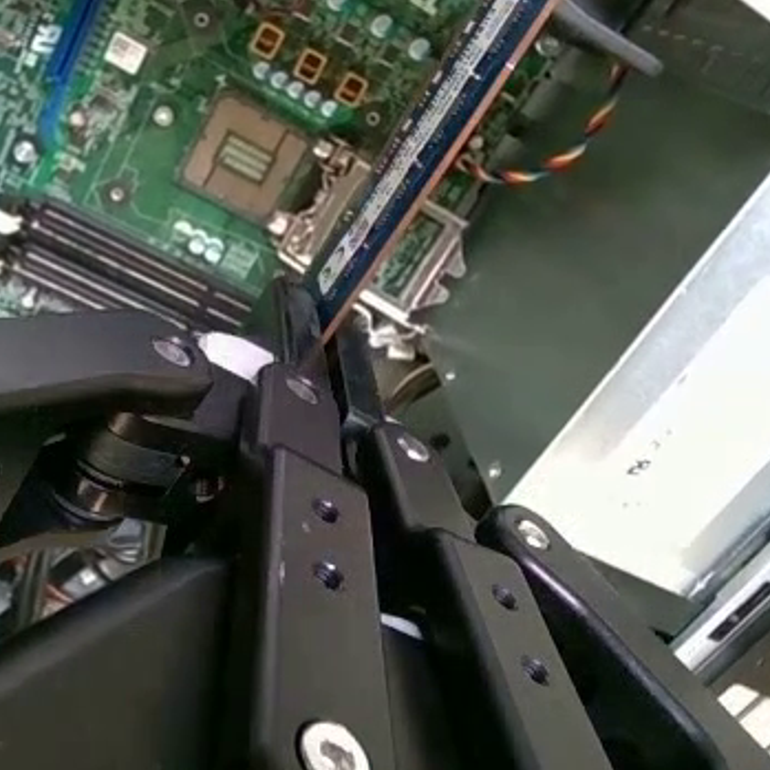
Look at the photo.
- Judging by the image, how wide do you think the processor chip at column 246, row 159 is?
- 0.040 m.
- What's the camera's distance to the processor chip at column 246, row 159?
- 0.347 m.
